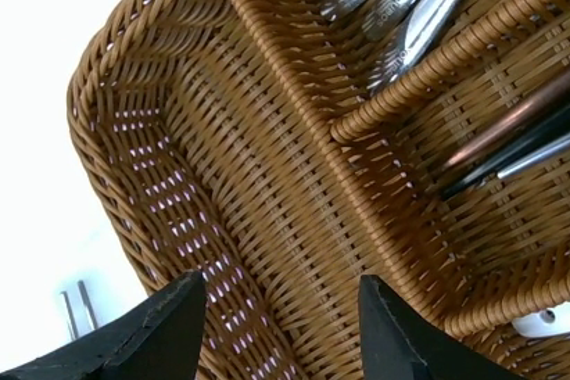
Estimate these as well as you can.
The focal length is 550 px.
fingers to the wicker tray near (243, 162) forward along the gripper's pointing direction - 5.0 in
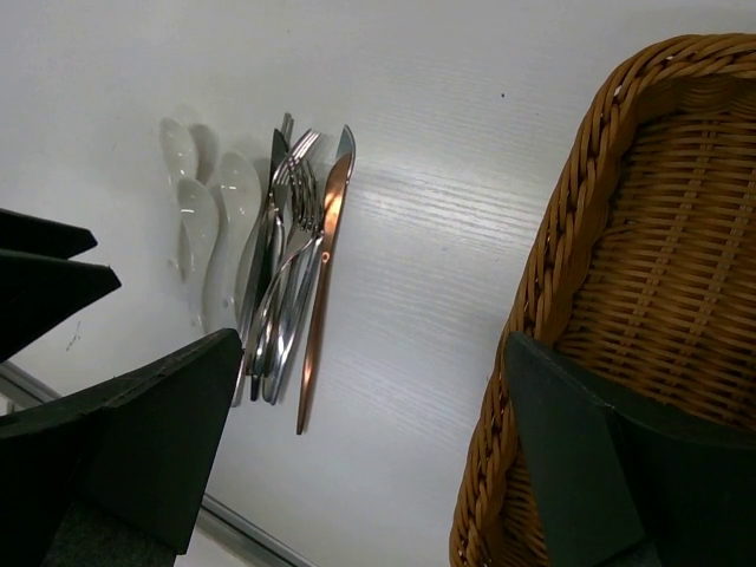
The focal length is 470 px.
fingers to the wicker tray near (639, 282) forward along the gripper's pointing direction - 3.0 in
